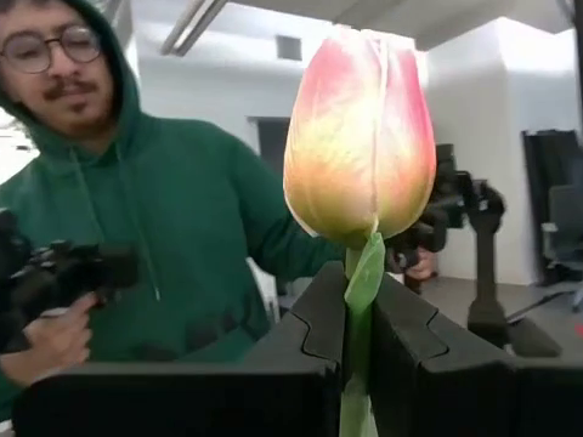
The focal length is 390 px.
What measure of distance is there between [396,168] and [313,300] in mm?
32

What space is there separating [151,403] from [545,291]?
4319 millimetres

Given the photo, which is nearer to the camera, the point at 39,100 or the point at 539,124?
the point at 39,100

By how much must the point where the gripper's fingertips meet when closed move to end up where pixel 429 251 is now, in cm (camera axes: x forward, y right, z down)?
(47.8, 19.0, 3.3)

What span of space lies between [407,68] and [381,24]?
420.6 cm

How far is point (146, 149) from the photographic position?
0.635 m

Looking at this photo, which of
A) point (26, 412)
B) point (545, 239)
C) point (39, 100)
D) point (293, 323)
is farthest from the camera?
point (545, 239)

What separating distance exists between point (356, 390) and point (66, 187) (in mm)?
620

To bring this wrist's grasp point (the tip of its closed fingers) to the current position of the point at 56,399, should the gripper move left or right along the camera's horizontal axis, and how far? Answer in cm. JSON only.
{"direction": "left", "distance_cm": 3.9}

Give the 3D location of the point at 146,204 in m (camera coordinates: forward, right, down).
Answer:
(0.616, -0.218, -0.021)

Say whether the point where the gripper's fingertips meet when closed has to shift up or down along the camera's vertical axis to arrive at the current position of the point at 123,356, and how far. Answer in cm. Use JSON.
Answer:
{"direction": "down", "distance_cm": 18.0}

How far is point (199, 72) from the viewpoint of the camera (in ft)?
11.204

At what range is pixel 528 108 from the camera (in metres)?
3.649

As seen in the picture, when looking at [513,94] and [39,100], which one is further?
[513,94]

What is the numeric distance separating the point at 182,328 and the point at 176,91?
120.47 inches

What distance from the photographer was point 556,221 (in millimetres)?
3282

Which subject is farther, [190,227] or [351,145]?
[190,227]

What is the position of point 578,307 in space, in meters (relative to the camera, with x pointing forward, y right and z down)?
(3.101, 2.395, 0.746)

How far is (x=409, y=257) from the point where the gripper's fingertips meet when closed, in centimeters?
49.6

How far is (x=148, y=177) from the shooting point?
0.626 m

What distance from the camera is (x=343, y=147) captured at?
7.9cm

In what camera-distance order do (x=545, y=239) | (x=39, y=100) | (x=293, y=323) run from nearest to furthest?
(x=293, y=323), (x=39, y=100), (x=545, y=239)

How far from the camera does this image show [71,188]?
59.7 centimetres

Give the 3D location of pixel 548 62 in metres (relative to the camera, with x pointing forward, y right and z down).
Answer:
(3.743, 2.581, -1.570)

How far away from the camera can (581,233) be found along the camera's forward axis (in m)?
3.158

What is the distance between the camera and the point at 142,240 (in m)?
0.610

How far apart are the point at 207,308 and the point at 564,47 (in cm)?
471.2
